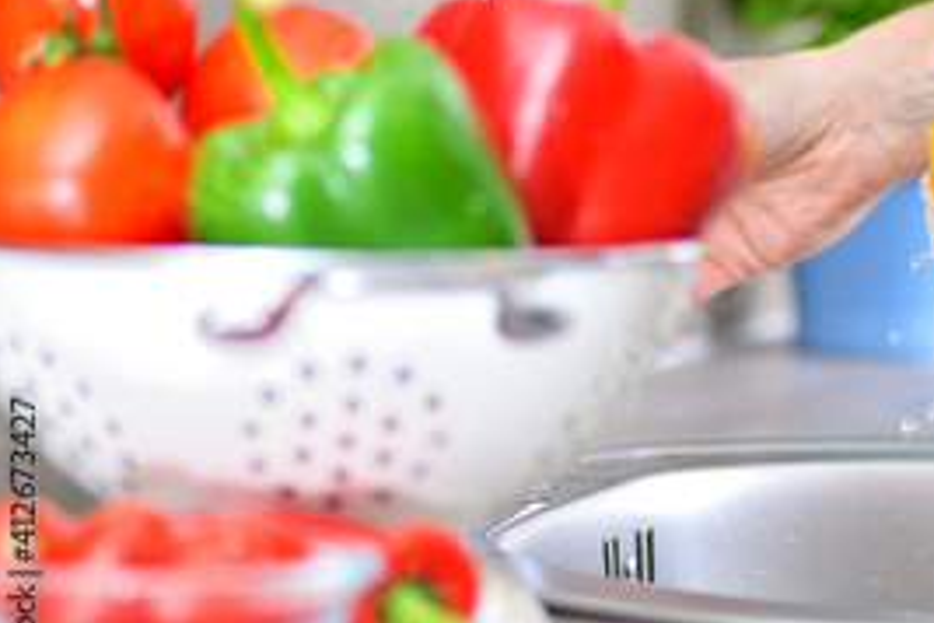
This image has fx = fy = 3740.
> Tell me the distance between the camera and the red bell pepper at (596, 113). Answer in centimetres.
100.2 cm
> Which is the closer of the two, the spot at pixel (893, 141) or the spot at pixel (92, 120)?
the spot at pixel (92, 120)
> How far is the green bell pepper at (351, 152) from me, looking through this camera (centimetres)?
95.0 cm
